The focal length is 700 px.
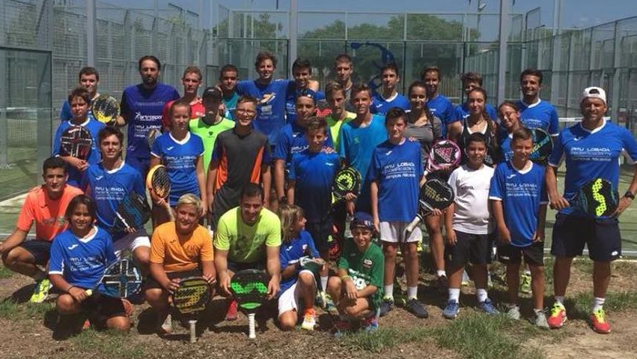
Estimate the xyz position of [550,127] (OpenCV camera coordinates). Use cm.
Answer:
(221, -49, 666)

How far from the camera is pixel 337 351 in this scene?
491cm

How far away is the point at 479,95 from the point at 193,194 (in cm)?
268

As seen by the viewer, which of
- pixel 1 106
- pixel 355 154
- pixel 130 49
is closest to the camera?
pixel 355 154

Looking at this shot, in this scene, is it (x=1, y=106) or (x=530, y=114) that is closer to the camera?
(x=530, y=114)

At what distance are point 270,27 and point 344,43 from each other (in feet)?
8.75

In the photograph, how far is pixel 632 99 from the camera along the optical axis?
15366mm

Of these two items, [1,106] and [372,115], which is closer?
[372,115]

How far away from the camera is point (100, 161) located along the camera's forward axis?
20.0ft

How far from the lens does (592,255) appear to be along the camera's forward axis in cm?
562

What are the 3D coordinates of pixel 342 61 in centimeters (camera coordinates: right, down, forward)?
(24, -119, 701)

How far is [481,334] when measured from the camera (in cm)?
519

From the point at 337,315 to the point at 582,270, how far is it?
3030 mm

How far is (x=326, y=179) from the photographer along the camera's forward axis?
6020 mm

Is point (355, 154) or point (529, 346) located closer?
point (529, 346)

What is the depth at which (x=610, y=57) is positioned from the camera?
1643 centimetres

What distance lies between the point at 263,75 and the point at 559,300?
141 inches

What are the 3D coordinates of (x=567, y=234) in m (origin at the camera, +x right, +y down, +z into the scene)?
(2.01, 0.44, 5.66)

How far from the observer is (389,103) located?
270 inches

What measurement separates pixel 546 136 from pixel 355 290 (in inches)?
84.9

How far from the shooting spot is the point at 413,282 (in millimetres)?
6045

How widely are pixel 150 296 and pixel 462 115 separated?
347cm

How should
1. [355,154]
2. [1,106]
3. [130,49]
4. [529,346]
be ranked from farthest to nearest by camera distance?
[130,49] → [1,106] → [355,154] → [529,346]
